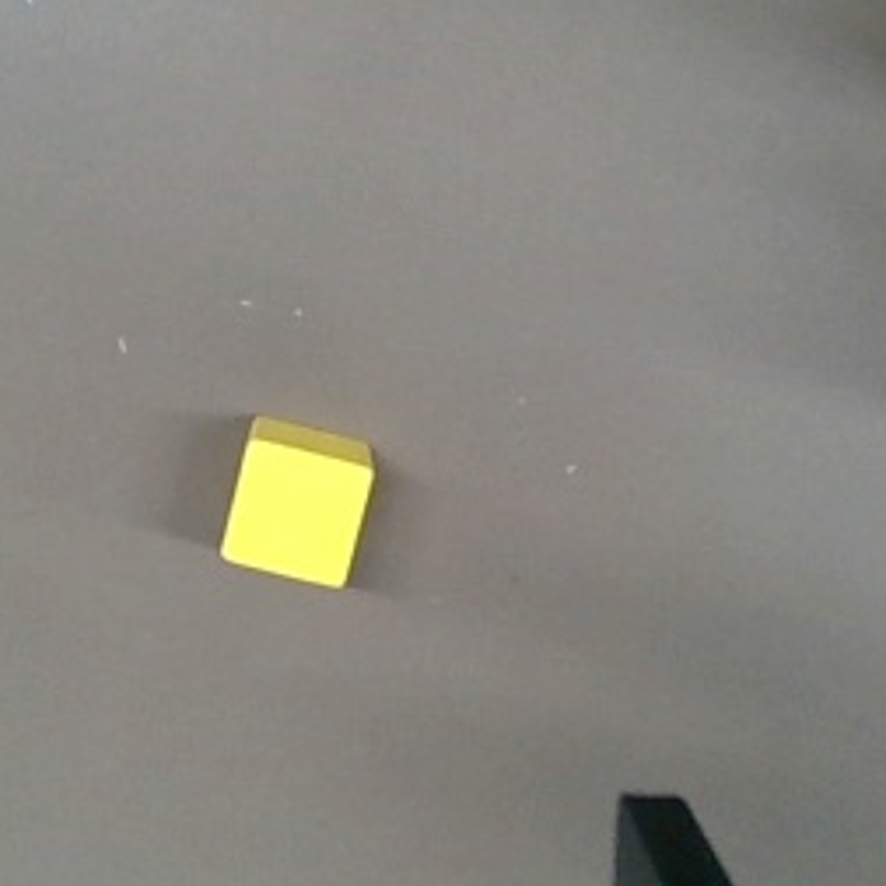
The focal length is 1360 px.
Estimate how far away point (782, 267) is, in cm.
55.1
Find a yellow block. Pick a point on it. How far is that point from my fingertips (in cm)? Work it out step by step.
Where the fingertips would meet: pixel (231, 828), depth ≈ 16.4 cm
Yellow block: pixel (302, 506), depth ≈ 52.7 cm
Ahead = object depth − fingertip depth = 52.7 − 16.4 = 36.3 cm
Right of the fingertips ≈ 0.4 cm
Down from the fingertips ≈ 0.7 cm
Total distance = √(ahead² + right² + down²) = √(36.3² + 0.4² + 0.7²) = 36.3 cm
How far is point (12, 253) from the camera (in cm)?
55.5
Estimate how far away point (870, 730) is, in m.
0.578
